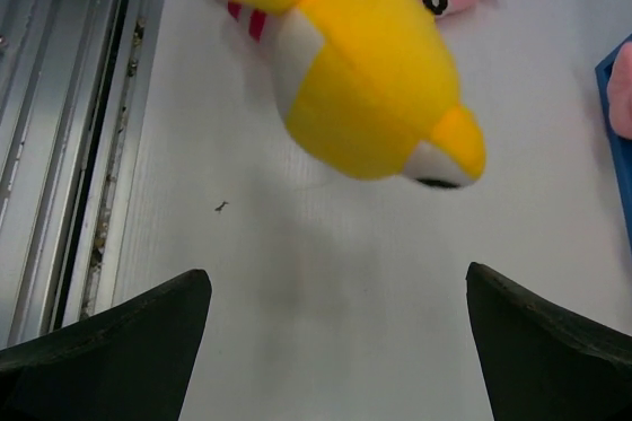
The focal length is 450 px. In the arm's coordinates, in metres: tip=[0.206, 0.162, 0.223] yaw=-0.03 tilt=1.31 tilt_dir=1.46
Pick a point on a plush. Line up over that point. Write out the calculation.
Plush: at (366, 80)
Going straight down, the gripper lands at: (271, 357)
Error right in the picture ≈ 0.009 m
Error up in the picture ≈ 0.076 m
Picture right, in the arm's axes = (cos(yaw), sin(yaw)) = (cos(-0.03), sin(-0.03)) = (1.000, -0.030)
Picture up, in the arm's axes = (-sin(yaw), cos(yaw)) = (0.030, 1.000)
Move = error right × picture right + error up × picture up = 0.009 × (1.000, -0.030) + 0.076 × (0.030, 1.000) = (0.011, 0.076) m
New position = tip + move = (0.206, 0.162) + (0.011, 0.076) = (0.217, 0.238) m
Length of the move = √(0.011² + 0.076²) = 0.077 m
Lined up before the move (within 0.02 m)? 0.077 ≥ 0.02, so no
